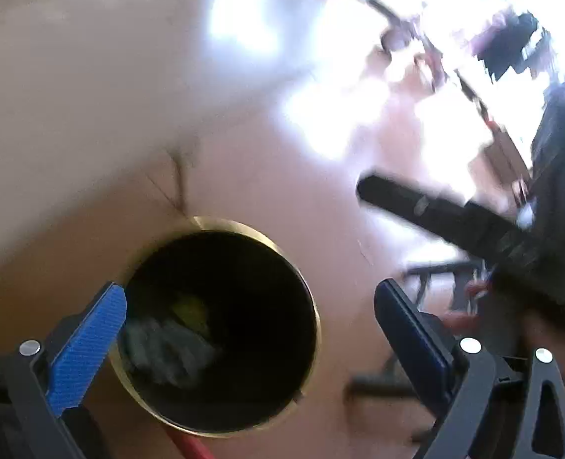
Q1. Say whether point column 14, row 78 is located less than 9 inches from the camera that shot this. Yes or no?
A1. yes

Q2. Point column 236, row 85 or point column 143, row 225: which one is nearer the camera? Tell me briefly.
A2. Closer: point column 236, row 85

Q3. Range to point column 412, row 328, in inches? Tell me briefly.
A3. Somewhere near 3.4 inches.

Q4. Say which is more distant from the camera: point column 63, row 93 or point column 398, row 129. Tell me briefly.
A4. Point column 398, row 129, I'd say.

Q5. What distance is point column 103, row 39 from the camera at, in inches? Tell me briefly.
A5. Looks like 5.7 inches.

